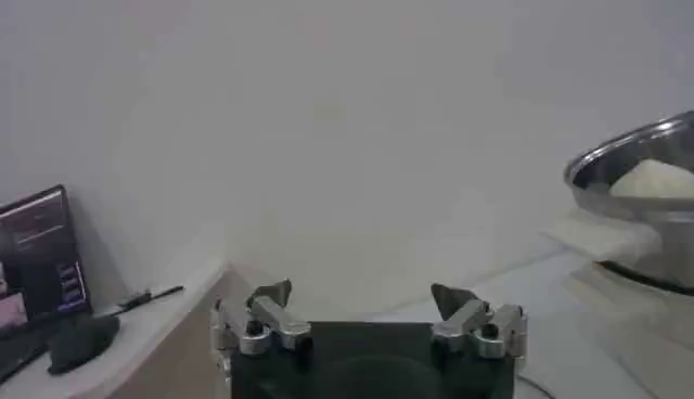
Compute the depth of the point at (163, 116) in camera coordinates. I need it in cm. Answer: 63.9 cm
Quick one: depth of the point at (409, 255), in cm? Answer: 67.4 cm
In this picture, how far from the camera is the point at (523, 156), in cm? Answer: 62.3 cm
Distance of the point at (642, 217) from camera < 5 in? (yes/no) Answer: no
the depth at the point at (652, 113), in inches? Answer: 23.2 in
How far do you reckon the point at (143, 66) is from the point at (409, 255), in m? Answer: 0.585 m
